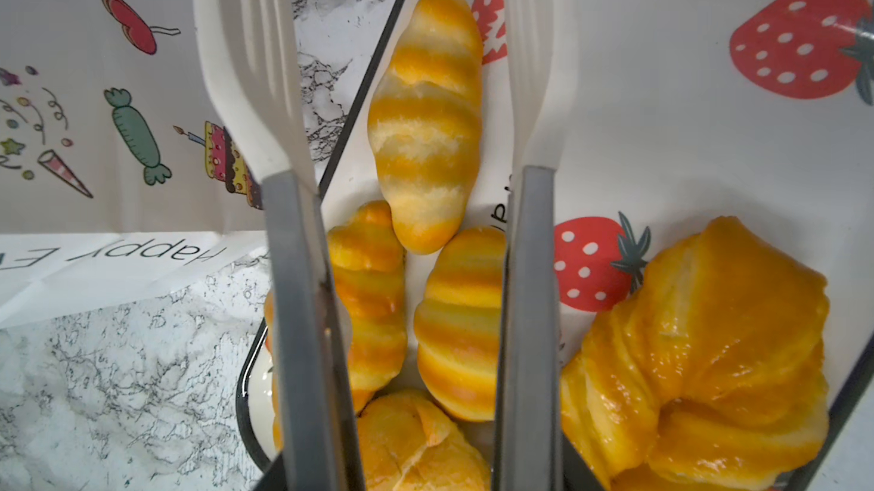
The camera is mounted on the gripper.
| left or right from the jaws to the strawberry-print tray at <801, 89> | Right |
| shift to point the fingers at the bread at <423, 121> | Left: 0.2 cm; up: 3.2 cm |
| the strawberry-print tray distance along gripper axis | 12.2 cm |
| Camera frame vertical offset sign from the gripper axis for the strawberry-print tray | Up |
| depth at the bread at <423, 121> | 19.8 cm |
